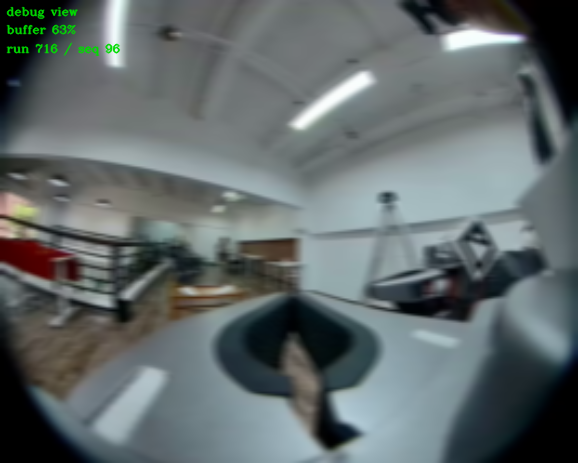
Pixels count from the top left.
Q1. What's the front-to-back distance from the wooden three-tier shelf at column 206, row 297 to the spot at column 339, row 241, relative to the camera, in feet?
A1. 5.8ft

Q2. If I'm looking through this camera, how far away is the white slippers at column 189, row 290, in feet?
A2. 3.3ft

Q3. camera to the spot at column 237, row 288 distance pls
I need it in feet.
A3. 4.4ft

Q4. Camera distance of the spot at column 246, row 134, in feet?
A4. 8.2ft

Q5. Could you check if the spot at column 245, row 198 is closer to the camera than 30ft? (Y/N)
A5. Y

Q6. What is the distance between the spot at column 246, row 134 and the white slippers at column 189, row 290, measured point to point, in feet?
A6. 9.7ft

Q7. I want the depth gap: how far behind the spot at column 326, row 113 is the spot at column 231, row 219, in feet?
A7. 16.1ft

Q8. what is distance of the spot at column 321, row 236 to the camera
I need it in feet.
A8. 10.3ft

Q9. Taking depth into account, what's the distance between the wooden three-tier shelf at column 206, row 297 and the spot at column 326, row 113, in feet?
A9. 9.9ft

